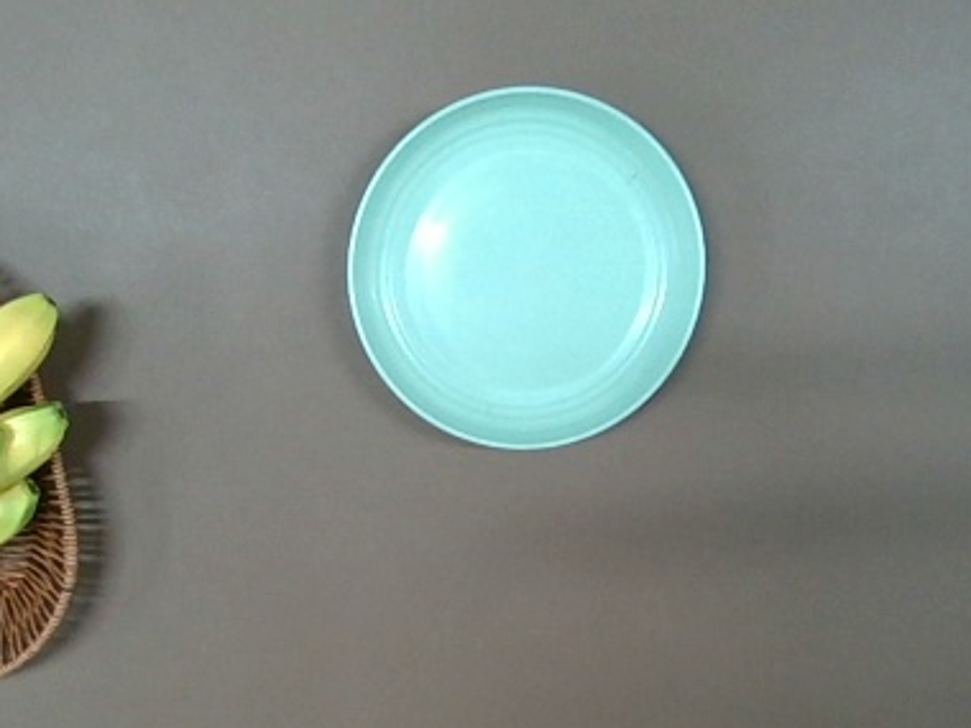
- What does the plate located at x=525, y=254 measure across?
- The physical width of the plate located at x=525, y=254 comes out to 19.8 cm.
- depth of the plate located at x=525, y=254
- By my estimate, the plate located at x=525, y=254 is 57.0 cm from the camera.
